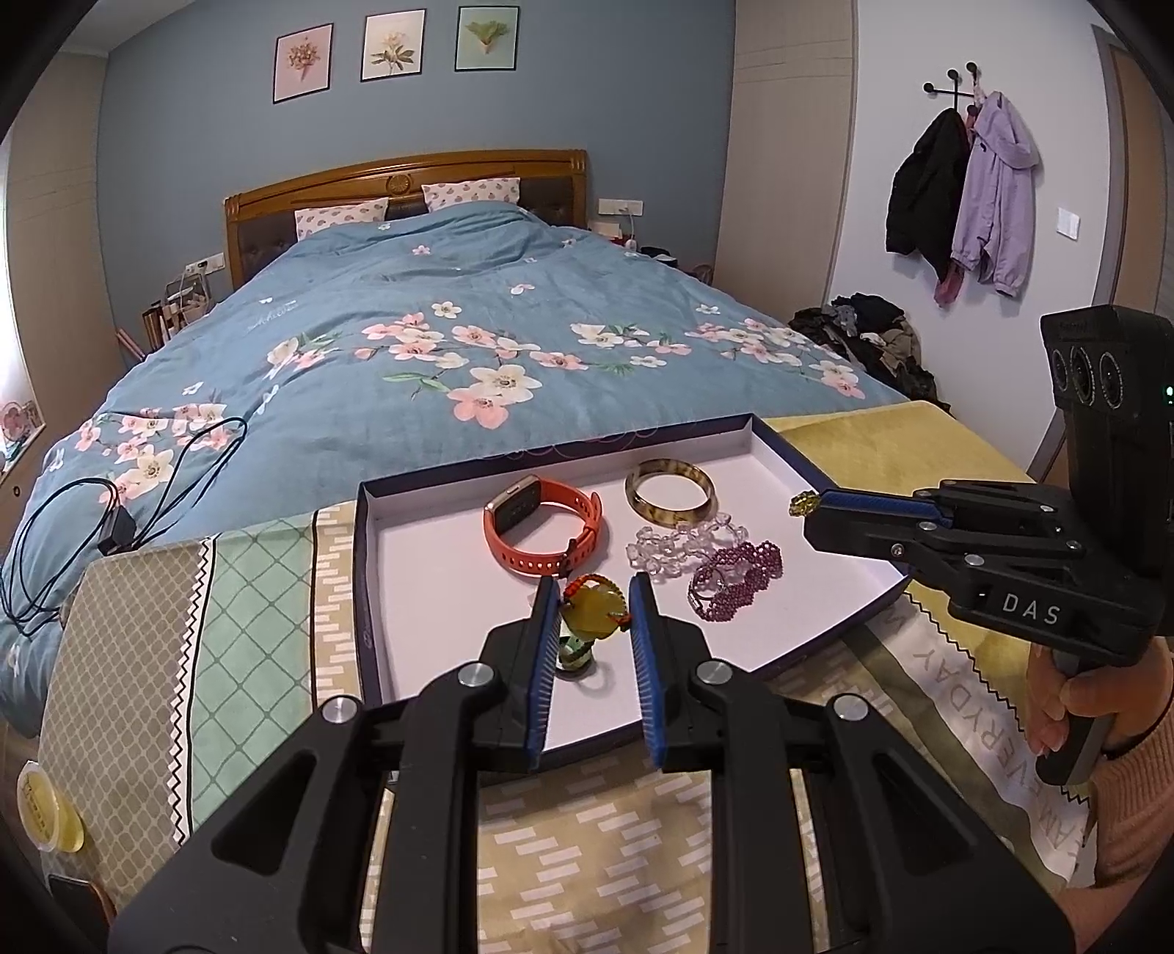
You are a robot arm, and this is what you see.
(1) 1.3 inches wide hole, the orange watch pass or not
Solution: no
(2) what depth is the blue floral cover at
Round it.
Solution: It's 30 inches away.
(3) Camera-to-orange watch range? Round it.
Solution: 11 inches, roughly.
